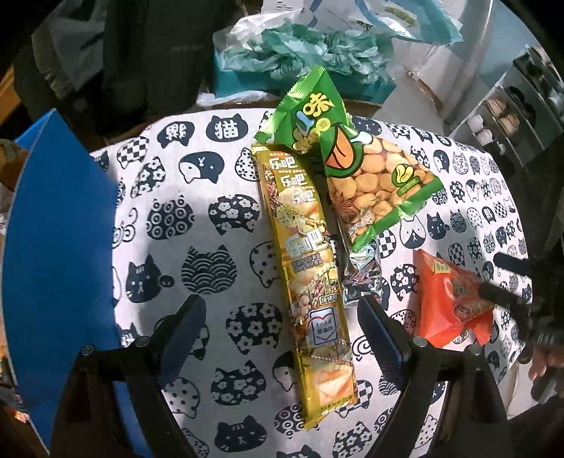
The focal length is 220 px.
Where along the depth axis is the point at [204, 358], counting from the camera in inches?
Answer: 4.9 in
Tell me the distance from the camera to the tabletop seen at [197, 226]. [inches]
Answer: 6.0 in
Is it more than 3 in from the camera to the long yellow snack pack seen at [310, 282]? Yes or no?
Answer: Yes
Along the viewing direction, how far away is the point at [405, 164] in inches?
Answer: 4.5 in
Report the depth value at the point at [390, 91]. [inches]
Answer: 12.9 in
How far is the tabletop seen at [197, 226] from the point at [274, 296] in inches?
Answer: 3.1 in
distance camera the point at [219, 153]
[inches]
Answer: 7.0 in
Find the distance between the point at [271, 257] and the camera. [inches]
Answer: 6.6 in
